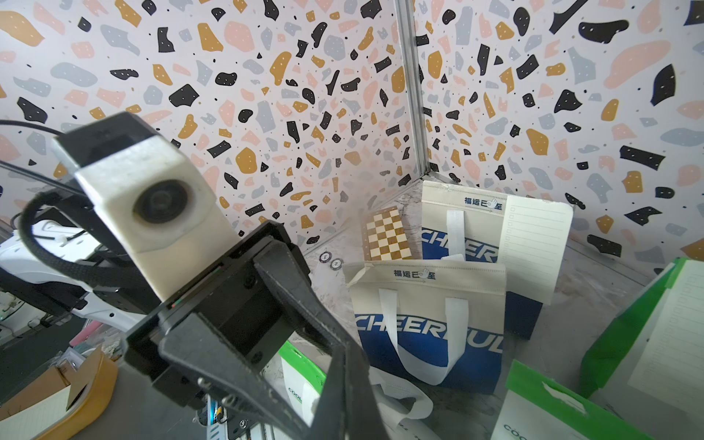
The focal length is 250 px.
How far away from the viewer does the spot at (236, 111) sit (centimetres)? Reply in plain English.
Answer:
In camera coordinates, the spot at (236, 111) has a depth of 61.1 centimetres.
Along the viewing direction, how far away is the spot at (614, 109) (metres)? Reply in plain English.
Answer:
Measured from the camera, the spot at (614, 109) is 0.403 metres away.
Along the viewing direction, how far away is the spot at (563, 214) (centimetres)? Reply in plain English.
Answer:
From the viewpoint of this photo, the spot at (563, 214) is 29.7 centimetres away.
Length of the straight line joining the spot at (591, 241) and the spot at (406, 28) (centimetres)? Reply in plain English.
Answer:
Between the spot at (591, 241) and the spot at (406, 28), the distance is 65.6 centimetres.
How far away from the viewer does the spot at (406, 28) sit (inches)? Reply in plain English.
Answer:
Measured from the camera, the spot at (406, 28) is 26.1 inches away.
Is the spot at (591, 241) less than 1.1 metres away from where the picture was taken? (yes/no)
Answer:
yes
